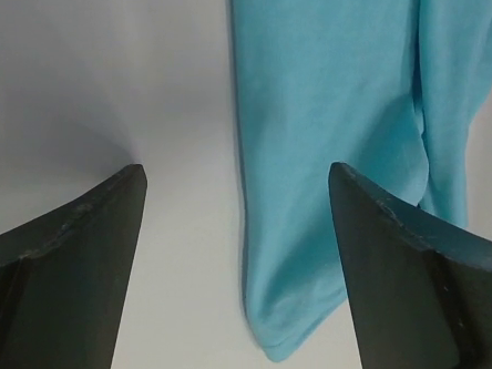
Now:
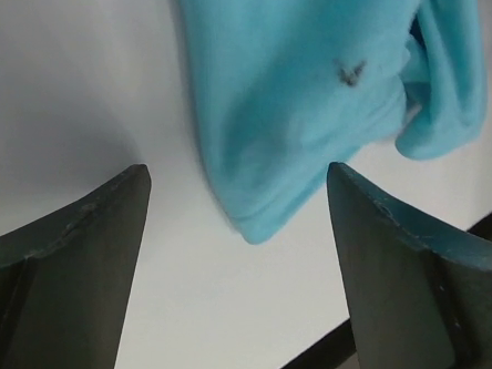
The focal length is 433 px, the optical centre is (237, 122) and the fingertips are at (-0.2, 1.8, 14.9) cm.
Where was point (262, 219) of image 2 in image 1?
[283, 346]
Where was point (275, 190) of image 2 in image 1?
[297, 328]
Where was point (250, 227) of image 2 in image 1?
[274, 352]
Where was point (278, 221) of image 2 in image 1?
[296, 344]
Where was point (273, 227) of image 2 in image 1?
[291, 349]
